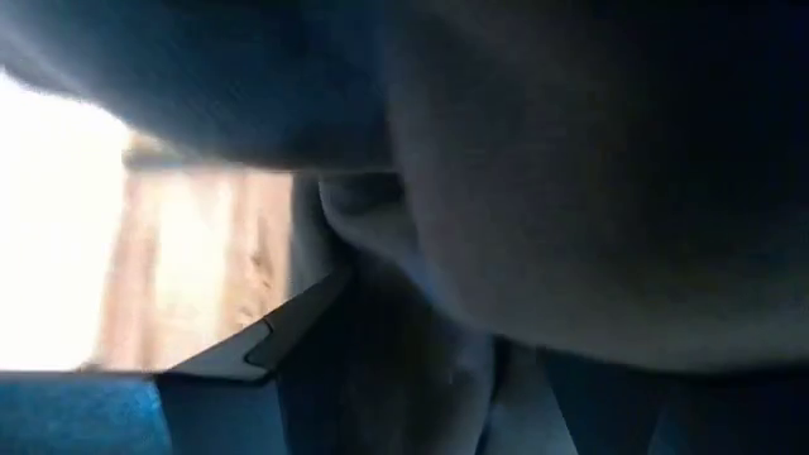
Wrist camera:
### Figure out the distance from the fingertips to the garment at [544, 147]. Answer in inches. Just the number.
2.6

